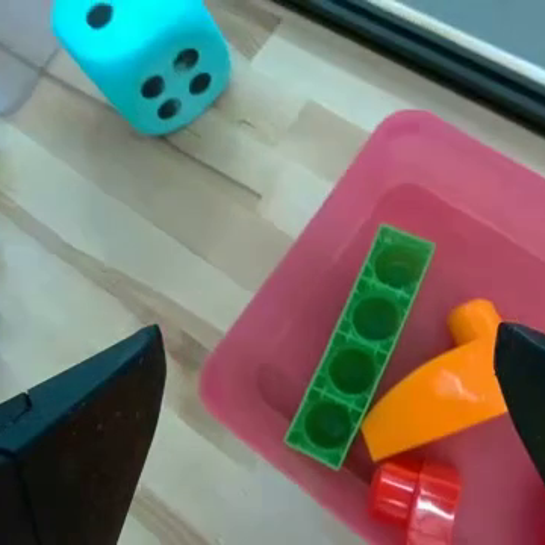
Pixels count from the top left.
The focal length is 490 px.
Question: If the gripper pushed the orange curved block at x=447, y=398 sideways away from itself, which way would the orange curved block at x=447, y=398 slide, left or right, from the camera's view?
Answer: right

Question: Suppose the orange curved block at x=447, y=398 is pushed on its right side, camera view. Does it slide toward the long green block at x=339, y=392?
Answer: yes

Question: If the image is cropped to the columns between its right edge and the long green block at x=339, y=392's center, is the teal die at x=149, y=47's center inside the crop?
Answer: no

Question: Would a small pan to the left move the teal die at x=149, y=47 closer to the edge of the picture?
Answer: no

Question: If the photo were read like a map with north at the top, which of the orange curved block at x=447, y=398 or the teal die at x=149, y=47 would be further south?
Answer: the orange curved block

